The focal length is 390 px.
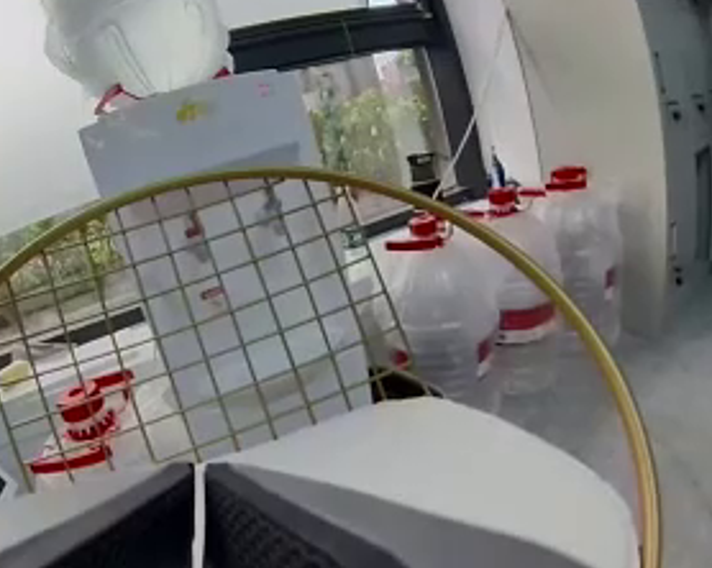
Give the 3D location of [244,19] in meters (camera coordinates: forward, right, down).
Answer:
(1.108, -0.301, -0.884)

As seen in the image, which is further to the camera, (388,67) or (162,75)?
(388,67)

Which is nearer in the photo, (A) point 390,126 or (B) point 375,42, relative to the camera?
(B) point 375,42

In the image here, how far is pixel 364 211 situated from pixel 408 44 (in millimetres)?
620

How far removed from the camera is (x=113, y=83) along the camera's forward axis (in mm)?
422

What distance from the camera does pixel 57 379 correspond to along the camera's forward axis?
27.14 inches

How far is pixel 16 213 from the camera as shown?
810 millimetres

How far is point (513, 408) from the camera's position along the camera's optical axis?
99.8 centimetres

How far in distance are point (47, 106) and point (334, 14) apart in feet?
3.09

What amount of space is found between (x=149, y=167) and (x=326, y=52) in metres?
0.98

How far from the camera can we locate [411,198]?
37.8 cm

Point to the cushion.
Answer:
(469,466)

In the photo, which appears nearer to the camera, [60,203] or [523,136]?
[60,203]

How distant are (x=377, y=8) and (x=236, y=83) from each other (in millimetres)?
1049

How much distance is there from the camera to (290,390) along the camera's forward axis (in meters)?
0.55

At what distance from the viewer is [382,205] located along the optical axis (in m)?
1.47

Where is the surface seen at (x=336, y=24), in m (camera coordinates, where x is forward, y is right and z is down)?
(1.145, -0.006, -0.826)

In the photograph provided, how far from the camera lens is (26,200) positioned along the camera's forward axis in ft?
2.69
